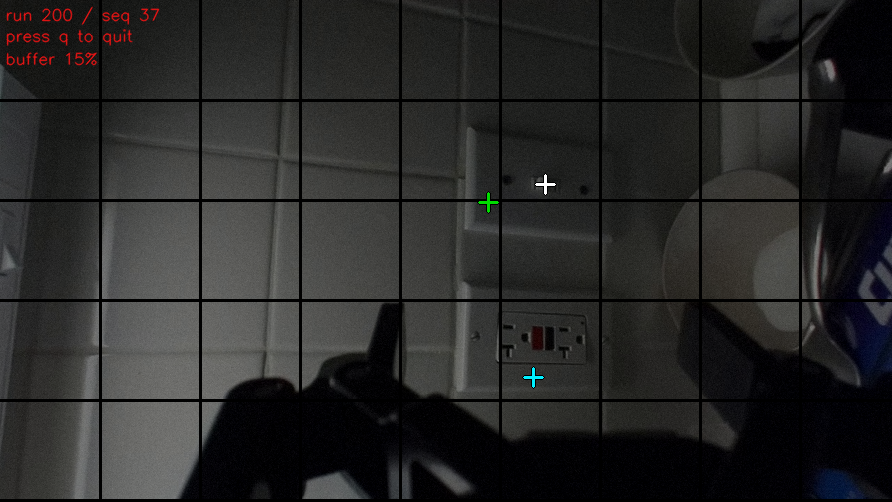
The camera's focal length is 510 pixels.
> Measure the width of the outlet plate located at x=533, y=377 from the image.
2.6 inches
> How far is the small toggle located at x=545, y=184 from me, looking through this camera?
13.8 inches
